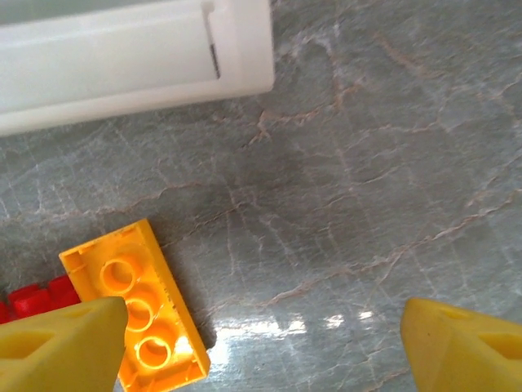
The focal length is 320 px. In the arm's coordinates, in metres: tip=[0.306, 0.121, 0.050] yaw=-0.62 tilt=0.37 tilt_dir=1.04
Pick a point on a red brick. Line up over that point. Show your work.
Red brick: pixel (28, 298)
Spot straight below the gripper: (268, 273)
Error right in the image ≈ -0.092 m
Error up in the image ≈ -0.008 m
Image right, in the arm's axes = (cos(yaw), sin(yaw)) = (cos(-0.62), sin(-0.62)) = (0.814, -0.581)
Image up, in the arm's axes = (-sin(yaw), cos(yaw)) = (0.581, 0.814)
Move = error right × image right + error up × image up = -0.092 × (0.814, -0.581) + (-0.008) × (0.581, 0.814) = (-0.080, 0.047) m
Target = tip + move = (0.306, 0.121) + (-0.080, 0.047) = (0.226, 0.168) m
Length of the move = √((-0.080)² + 0.047²) = 0.093 m
Lined up before moving (within 0.02 m)? 0.093 ≥ 0.02, so no
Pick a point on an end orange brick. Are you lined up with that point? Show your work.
End orange brick: pixel (135, 306)
Spot straight below the gripper: (268, 273)
Error right in the image ≈ -0.050 m
Error up in the image ≈ -0.010 m
Image right, in the arm's axes = (cos(yaw), sin(yaw)) = (cos(-0.62), sin(-0.62)) = (0.814, -0.581)
Image up, in the arm's axes = (-sin(yaw), cos(yaw)) = (0.581, 0.814)
Move = error right × image right + error up × image up = -0.050 × (0.814, -0.581) + (-0.010) × (0.581, 0.814) = (-0.047, 0.021) m
Target = tip + move = (0.306, 0.121) + (-0.047, 0.021) = (0.259, 0.142) m
Length of the move = √((-0.047)² + 0.021²) = 0.051 m
Lined up (within 0.02 m)? 0.051 ≥ 0.02, so no
